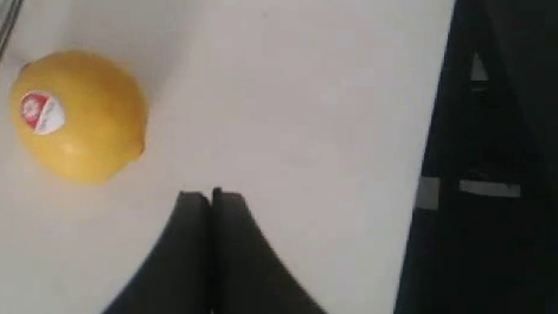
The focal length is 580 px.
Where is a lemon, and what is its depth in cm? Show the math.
Pixel: (79, 119)
Endpoints: (11, 116), (147, 116)
Span in the image = 147 − 11 = 136 px
Real span ≈ 5.9 cm
Depth = focal length × real span ÷ span in the image = 580 × 5.9 ÷ 136 = 25.2 cm
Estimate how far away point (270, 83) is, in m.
0.336
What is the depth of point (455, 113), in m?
0.351
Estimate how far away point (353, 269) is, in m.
0.306
